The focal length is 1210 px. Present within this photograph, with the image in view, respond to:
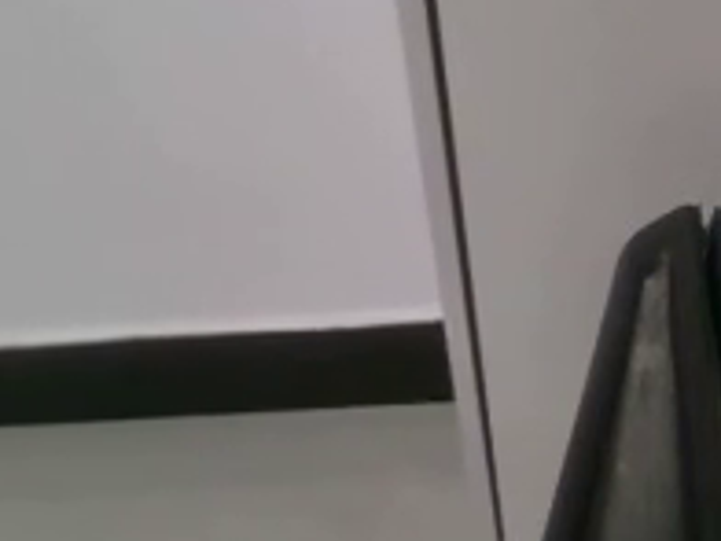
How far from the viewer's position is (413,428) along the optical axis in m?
0.873

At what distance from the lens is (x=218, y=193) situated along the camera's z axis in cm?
80.7

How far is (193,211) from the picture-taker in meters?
0.817

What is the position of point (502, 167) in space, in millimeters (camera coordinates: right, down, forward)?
(52, -37, 442)

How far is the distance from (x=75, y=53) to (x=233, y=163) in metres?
0.109

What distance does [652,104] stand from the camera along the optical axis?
0.422m

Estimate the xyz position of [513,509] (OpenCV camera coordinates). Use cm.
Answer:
(7.2, 11.1, 56.0)

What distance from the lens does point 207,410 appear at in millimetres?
903

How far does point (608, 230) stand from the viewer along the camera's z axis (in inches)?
17.97

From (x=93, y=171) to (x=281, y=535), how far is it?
0.863 feet

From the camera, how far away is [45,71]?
76.6cm

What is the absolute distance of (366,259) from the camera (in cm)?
82.7

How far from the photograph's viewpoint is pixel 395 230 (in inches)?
31.88

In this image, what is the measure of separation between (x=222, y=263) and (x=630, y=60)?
469mm

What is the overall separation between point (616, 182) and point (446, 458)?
43.7cm

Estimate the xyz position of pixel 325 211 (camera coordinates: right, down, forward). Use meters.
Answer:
(-0.018, -0.037, 0.807)

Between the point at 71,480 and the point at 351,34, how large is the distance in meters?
0.379
